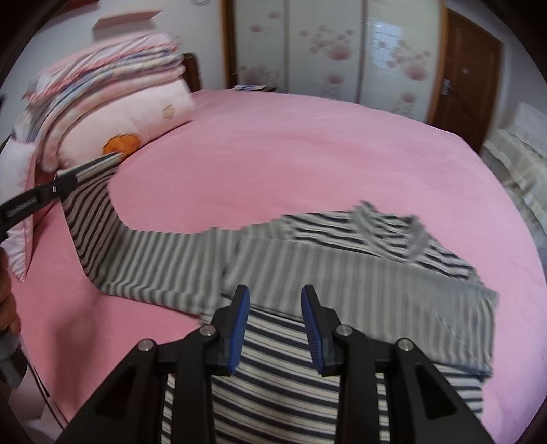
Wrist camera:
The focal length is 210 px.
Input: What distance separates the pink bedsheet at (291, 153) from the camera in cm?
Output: 50.1cm, roughly.
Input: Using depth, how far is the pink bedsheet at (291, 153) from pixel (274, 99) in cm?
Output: The distance is about 78.2cm.
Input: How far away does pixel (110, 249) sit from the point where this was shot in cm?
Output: It's roughly 25.7cm from the lens.
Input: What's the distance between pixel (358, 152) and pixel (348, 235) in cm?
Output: I get 34.5cm.
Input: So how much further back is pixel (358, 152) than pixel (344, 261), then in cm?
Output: Approximately 25.2cm.
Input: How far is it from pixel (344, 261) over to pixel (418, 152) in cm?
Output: About 61.2cm apart.
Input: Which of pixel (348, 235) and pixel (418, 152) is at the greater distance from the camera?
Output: The farther one is pixel (418, 152).
